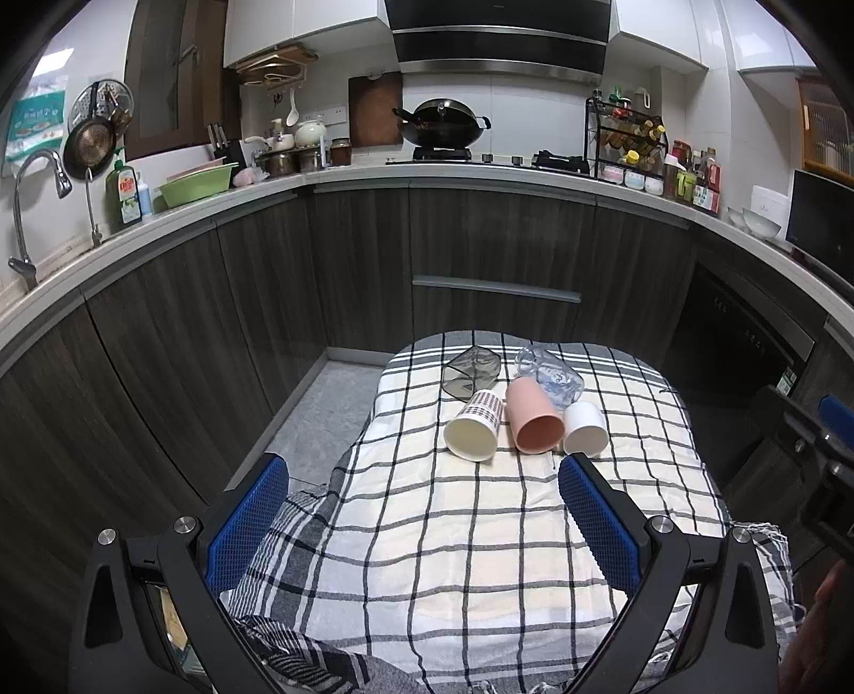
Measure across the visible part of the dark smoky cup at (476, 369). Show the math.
Physical span ≈ 11.3 cm
Edges: (444, 391), (498, 355)
Span in pixels = √((498 − 444)² + (391 − 355)²) = 65 px
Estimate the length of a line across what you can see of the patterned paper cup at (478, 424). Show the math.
Physical span ≈ 6.4 cm
Edges: (450, 420), (499, 428)
Span in pixels = √((499 − 450)² + (428 − 420)²) = 50 px
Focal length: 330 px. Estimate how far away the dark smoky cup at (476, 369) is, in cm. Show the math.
Distance from the camera = focal length × physical span / span in pixels = 330 × 11.3 / 65 = 57.4 cm
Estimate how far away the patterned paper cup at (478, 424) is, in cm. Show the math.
Distance from the camera = focal length × physical span / span in pixels = 330 × 6.4 / 50 = 42.2 cm
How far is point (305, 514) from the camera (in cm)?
33.9
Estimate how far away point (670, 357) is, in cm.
97.5
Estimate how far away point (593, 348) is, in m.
0.658
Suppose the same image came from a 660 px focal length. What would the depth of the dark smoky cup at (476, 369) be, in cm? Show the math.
Distance from the camera = focal length × physical span / span in pixels = 660 × 11.3 / 65 = 114.7 cm
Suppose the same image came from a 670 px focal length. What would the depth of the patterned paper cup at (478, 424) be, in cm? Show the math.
Distance from the camera = focal length × physical span / span in pixels = 670 × 6.4 / 50 = 85.8 cm
